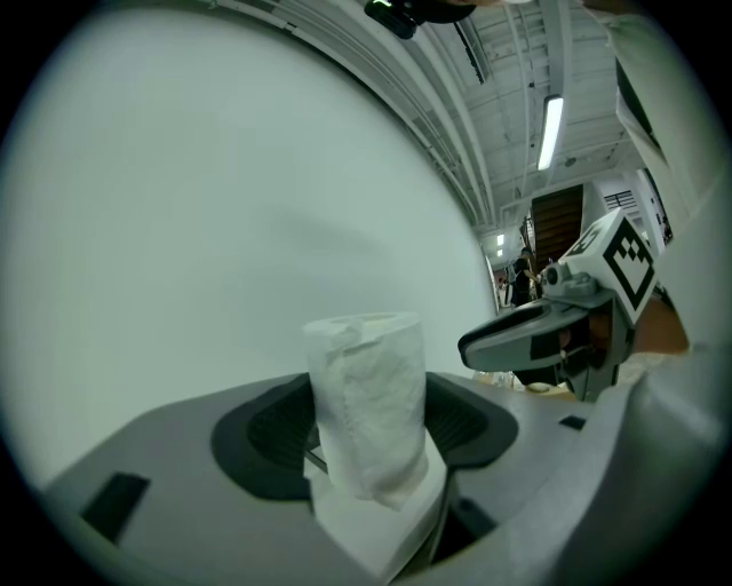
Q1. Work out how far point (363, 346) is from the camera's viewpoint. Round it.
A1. 6cm

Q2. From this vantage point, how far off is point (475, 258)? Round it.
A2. 223cm

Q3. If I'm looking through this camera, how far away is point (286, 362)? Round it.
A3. 21cm

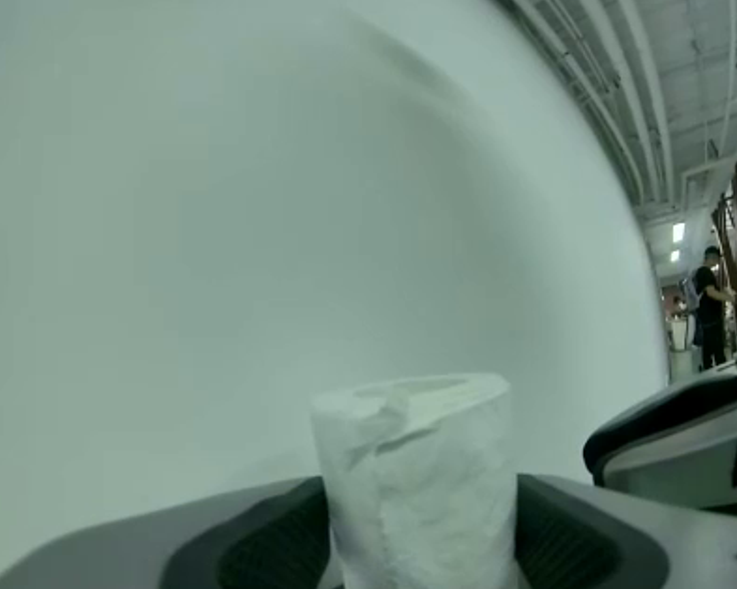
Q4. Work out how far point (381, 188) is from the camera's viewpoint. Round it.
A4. 20cm

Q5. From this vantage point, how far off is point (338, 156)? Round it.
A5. 18cm

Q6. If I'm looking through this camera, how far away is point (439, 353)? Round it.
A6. 19cm

